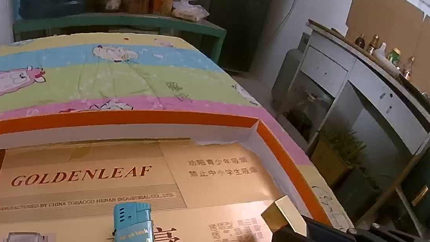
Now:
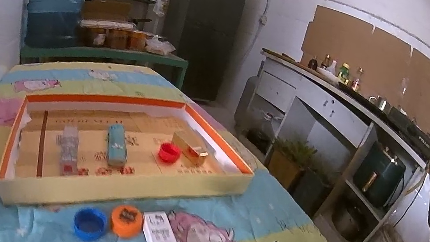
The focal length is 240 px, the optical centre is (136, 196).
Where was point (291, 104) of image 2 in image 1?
[341, 89]
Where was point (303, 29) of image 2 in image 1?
[347, 3]
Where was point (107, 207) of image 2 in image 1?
out of view
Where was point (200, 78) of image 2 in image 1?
[233, 47]
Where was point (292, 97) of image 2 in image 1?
[343, 81]
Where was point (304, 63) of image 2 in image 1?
[350, 40]
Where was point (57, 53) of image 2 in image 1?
[60, 24]
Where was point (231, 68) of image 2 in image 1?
[266, 37]
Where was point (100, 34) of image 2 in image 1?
out of view
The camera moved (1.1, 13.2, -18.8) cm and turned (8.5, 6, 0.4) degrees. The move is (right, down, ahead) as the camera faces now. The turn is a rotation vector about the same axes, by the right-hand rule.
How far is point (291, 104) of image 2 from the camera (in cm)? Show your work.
In image 1: (341, 89)
Lens distortion: too large to triangulate
Depth by eye ≈ 110.7 cm
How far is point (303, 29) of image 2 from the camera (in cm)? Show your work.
In image 1: (347, 3)
Lens distortion: too large to triangulate
Depth by eye ≈ 122.5 cm
